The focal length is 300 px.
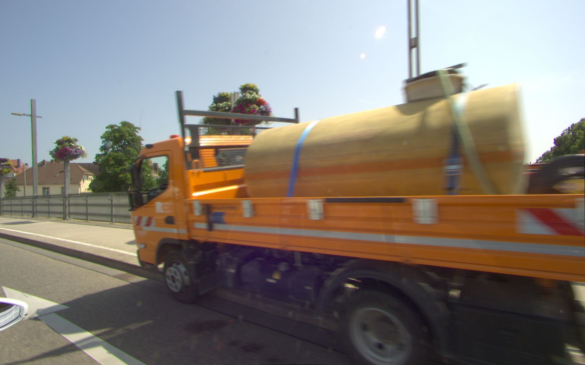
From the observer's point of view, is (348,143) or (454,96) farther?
(348,143)

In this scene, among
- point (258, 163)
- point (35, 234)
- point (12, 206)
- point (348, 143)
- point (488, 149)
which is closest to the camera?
point (488, 149)

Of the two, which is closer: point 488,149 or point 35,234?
point 488,149

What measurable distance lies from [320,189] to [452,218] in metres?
1.25

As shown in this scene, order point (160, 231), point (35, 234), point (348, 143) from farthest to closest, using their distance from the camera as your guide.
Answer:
1. point (35, 234)
2. point (160, 231)
3. point (348, 143)

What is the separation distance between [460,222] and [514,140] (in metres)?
0.70

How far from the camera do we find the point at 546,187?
299cm

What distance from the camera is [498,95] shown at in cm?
224

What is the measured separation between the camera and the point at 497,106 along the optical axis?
2146 millimetres

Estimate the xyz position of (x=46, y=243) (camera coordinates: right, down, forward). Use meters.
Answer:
(-6.79, 1.47, 8.26)

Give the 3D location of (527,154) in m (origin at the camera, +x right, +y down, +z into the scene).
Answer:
(1.66, -0.23, 2.12)

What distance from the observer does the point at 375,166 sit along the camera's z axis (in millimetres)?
2496

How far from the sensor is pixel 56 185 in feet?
225

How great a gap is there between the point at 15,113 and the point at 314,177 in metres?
22.7

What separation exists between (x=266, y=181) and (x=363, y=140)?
1.11 meters

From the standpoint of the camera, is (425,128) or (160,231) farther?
(160,231)

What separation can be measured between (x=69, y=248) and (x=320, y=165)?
758 centimetres

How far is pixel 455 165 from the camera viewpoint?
2.09 m

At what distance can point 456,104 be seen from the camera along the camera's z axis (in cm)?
226

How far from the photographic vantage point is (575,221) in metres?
1.46

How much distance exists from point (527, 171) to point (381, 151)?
101 cm

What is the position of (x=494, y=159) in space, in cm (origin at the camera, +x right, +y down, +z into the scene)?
(138, -19, 205)

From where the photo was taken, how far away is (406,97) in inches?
115
